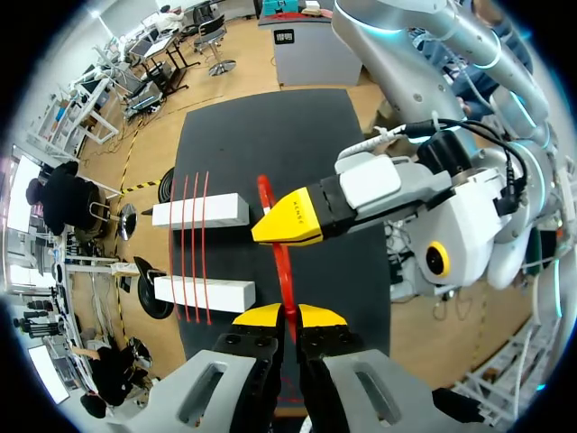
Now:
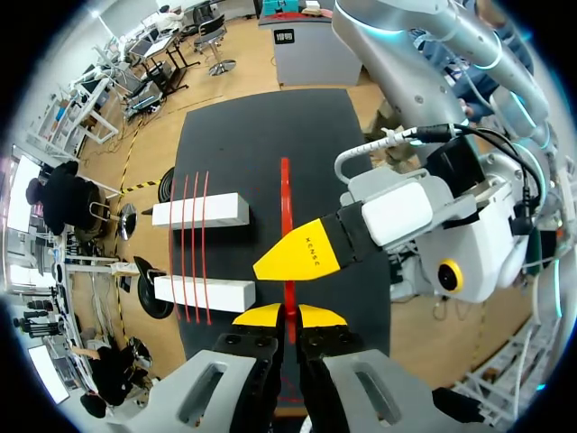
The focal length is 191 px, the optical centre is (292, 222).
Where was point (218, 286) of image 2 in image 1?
[218, 286]
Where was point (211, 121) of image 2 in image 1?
[211, 121]
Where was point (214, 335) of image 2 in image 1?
[214, 335]
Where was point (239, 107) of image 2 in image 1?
[239, 108]
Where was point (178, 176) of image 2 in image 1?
[177, 176]
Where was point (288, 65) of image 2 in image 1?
[287, 65]
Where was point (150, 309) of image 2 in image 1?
[149, 310]
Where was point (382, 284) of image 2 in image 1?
[382, 284]
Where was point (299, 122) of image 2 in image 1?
[299, 122]
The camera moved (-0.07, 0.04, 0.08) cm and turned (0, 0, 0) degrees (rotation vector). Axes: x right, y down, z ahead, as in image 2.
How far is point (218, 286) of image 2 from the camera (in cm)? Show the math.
Match in image 1: (218, 286)
Lens distortion: too large to triangulate
Depth by eye ≈ 41.1 cm
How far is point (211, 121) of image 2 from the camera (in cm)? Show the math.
Match in image 1: (211, 121)
Lens distortion: too large to triangulate
Depth by eye ≈ 62.4 cm
